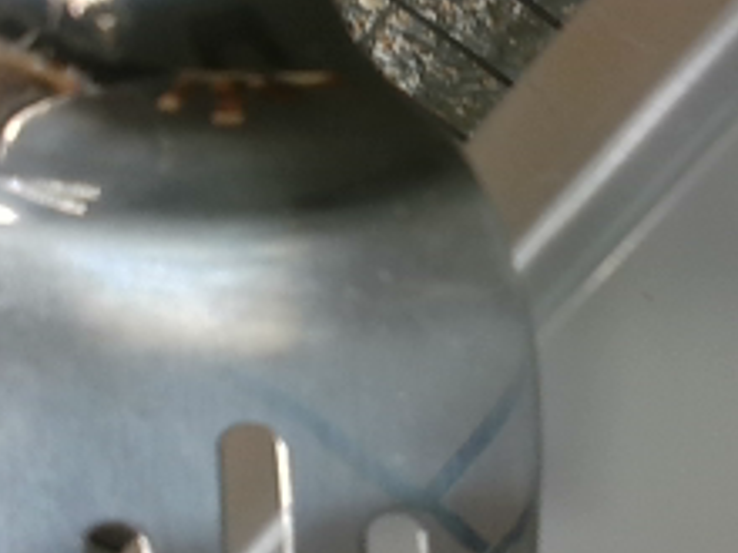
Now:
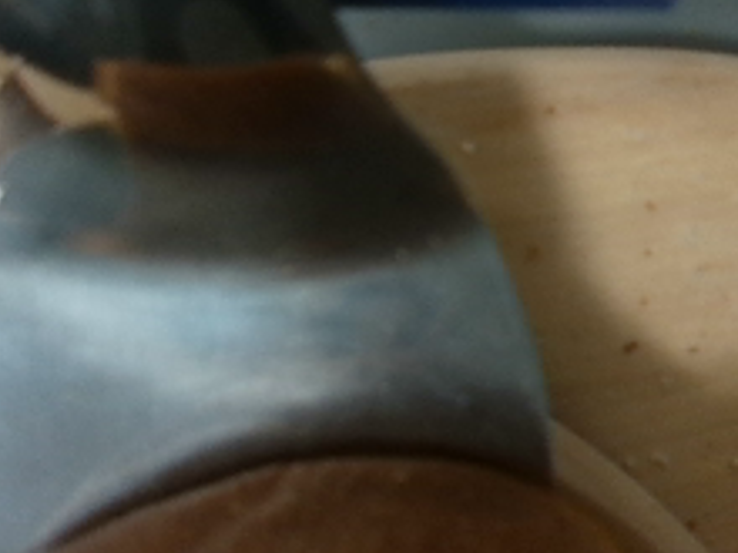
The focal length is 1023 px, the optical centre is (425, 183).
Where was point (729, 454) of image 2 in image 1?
out of view
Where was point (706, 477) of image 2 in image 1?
out of view
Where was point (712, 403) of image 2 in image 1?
out of view
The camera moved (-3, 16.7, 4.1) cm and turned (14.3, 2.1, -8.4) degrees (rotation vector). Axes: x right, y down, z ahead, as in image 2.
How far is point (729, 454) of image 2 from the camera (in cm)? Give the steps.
In image 1: out of view, so can't triangulate
Depth by eye ≈ 10.9 cm
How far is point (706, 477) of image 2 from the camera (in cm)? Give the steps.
In image 1: out of view, so can't triangulate
Depth by eye ≈ 11.0 cm
